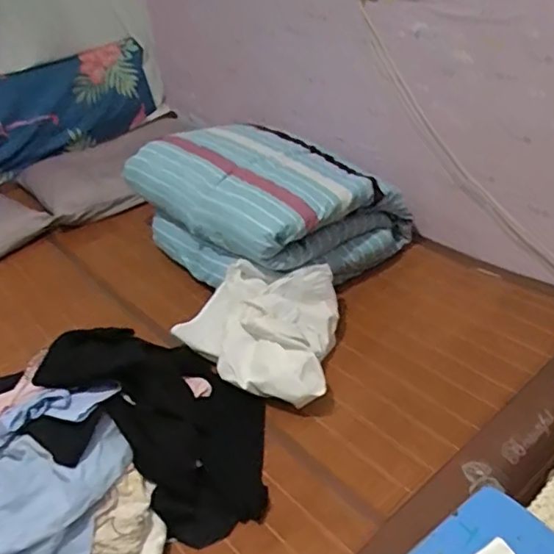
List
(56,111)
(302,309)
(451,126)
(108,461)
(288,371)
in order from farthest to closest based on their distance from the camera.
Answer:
(56,111)
(451,126)
(302,309)
(288,371)
(108,461)

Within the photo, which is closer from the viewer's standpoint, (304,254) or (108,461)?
(108,461)

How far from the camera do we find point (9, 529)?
3.026 ft

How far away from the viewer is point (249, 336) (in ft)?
4.164

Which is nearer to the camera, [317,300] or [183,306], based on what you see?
[317,300]

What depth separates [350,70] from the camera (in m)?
1.930

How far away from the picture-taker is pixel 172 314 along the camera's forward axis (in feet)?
5.107

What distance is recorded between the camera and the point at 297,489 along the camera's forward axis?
3.412 ft

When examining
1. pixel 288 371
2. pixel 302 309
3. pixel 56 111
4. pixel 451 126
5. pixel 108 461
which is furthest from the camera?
pixel 56 111

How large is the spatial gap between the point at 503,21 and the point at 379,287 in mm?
654

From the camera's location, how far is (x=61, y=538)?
89.1cm

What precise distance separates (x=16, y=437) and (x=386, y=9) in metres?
1.268

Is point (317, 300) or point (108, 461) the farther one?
point (317, 300)

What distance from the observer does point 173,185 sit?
4.966ft

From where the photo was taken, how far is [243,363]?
48.50 inches

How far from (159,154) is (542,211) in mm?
998

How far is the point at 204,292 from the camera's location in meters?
1.569

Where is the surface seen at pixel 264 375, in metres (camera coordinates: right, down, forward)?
(-0.027, 0.203, 1.198)

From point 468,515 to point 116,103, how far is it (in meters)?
2.109

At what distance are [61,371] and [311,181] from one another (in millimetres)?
729

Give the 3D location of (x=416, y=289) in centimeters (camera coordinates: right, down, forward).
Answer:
(35.4, 3.2, 146.5)

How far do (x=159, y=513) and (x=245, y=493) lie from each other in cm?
15.2

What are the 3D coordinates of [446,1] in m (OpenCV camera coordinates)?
(0.373, -0.607, 1.278)
